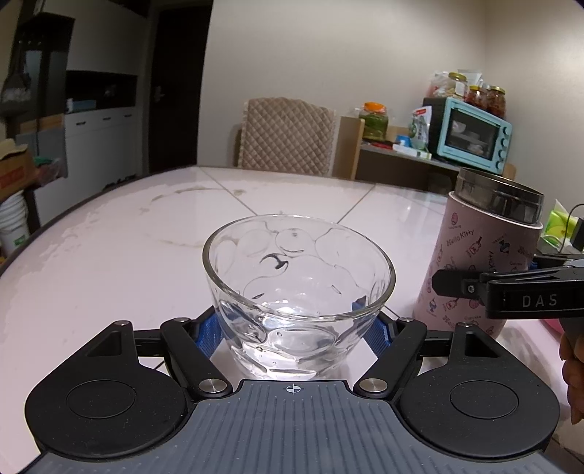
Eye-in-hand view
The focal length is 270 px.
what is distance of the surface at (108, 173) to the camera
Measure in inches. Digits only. 77.5
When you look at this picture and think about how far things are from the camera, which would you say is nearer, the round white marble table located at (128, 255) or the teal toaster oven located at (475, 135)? round white marble table
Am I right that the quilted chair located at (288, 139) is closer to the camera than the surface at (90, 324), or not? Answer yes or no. no
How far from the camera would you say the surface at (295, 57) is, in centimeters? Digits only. 111.0
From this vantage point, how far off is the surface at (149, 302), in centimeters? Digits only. 19.8
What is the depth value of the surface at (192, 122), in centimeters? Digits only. 243.8
